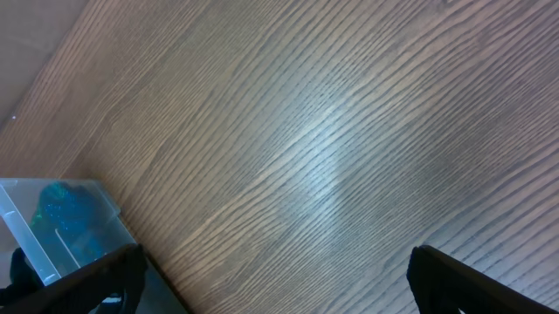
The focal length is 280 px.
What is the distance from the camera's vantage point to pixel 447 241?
0.284 meters

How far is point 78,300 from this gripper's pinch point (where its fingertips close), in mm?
55

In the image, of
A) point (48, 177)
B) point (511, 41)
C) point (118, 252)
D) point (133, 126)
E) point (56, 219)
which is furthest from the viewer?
point (48, 177)

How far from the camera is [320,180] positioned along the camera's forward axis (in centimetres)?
32.2

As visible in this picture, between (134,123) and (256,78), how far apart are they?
0.194 metres

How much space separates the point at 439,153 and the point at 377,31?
0.473ft

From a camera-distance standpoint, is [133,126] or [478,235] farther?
[133,126]

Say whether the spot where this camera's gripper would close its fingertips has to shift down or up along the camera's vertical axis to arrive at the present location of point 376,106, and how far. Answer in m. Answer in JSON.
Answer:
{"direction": "up", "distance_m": 0.088}

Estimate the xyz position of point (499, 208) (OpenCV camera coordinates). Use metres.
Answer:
(0.214, 0.051, 0.270)

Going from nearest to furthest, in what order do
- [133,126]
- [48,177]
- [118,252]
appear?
[118,252], [133,126], [48,177]

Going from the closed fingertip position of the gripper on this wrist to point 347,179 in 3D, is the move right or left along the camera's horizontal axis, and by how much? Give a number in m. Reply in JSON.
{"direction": "right", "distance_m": 0.078}

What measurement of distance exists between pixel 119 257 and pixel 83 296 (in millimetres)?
15

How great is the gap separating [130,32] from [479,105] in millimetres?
447

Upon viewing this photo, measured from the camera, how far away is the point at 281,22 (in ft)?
1.100

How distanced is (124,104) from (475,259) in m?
0.472

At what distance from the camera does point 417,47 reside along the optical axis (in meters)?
0.291

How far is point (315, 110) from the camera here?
0.324 metres

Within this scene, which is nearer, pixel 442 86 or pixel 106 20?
pixel 442 86

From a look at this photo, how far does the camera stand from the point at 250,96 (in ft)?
1.143

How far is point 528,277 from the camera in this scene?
0.865ft

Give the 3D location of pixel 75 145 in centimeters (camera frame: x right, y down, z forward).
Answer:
(-31.5, -1.7, 43.8)

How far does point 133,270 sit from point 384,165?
0.880 ft

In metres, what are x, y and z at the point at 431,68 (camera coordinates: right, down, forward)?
(0.158, -0.089, 0.287)

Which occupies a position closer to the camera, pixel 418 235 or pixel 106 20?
pixel 418 235

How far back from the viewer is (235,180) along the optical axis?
1.165ft

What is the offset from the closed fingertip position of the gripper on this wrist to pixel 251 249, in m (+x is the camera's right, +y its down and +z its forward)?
(-0.032, 0.080, 0.255)

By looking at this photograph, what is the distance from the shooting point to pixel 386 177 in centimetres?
30.1
